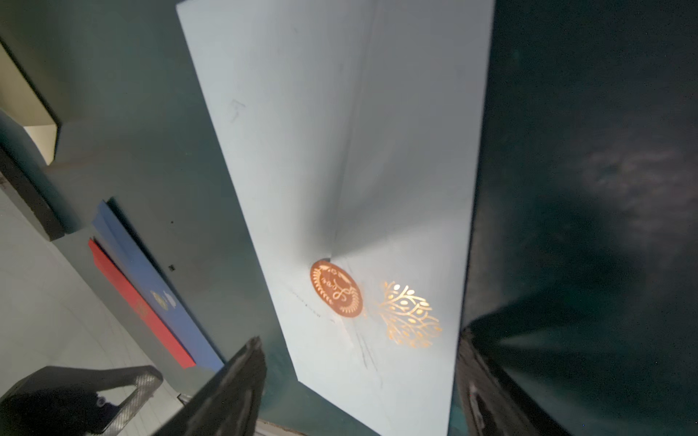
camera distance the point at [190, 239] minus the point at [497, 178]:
11.7 centimeters.
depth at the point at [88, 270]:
49.2 centimeters.
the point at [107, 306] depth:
59.9 centimeters.
